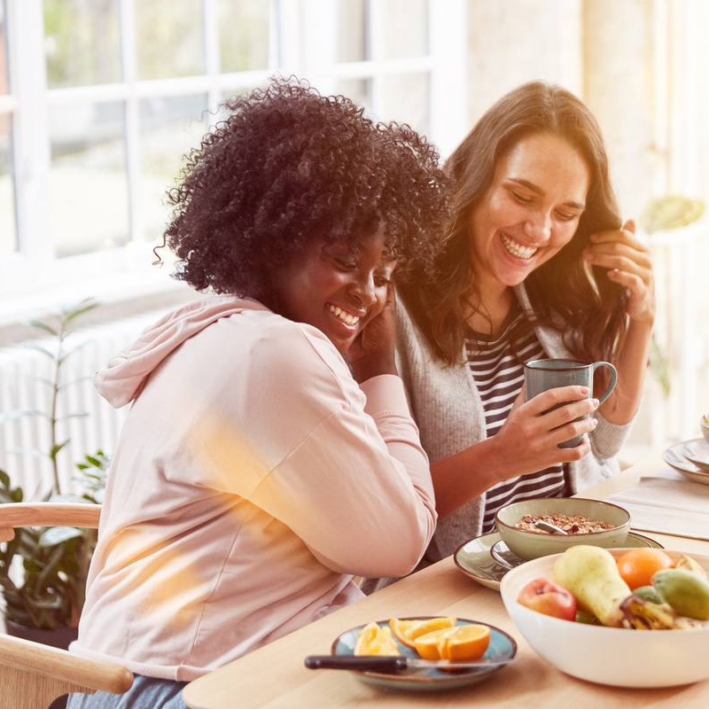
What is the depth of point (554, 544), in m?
1.381
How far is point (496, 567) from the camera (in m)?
1.378
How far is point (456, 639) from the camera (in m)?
1.097
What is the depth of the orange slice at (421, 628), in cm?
113.8
